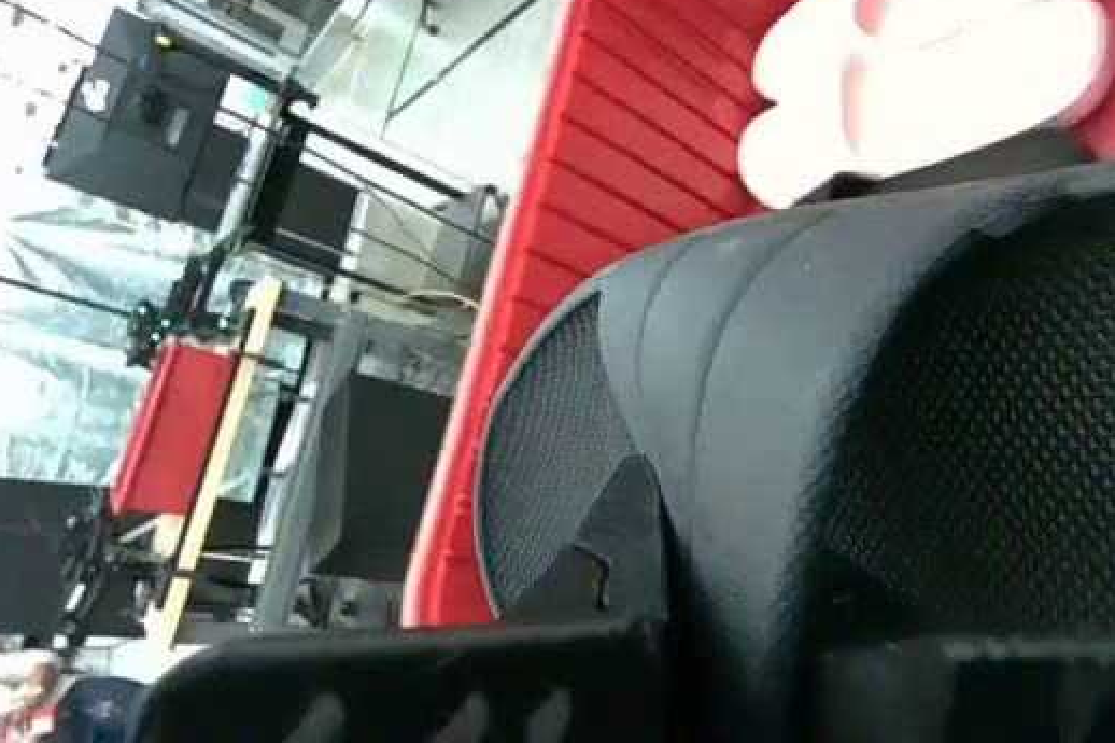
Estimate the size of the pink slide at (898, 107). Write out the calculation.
Actual size ≈ 24.6 cm
Endpoints: (741, 153), (1112, 46)
Size in pixels = sqrt((1112 - 741)^2 + (153 - 46)^2) = 386 px
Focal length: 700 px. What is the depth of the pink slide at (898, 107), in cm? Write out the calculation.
Depth = focal length * actual size / size in pixels = 700 * 24.6 / 386 = 44.6 cm
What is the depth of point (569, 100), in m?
0.458
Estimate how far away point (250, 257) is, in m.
2.740
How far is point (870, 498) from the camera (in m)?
0.103
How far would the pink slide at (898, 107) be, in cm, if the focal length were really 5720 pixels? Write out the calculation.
Depth = focal length * actual size / size in pixels = 5720 * 24.6 / 386 = 364.5 cm
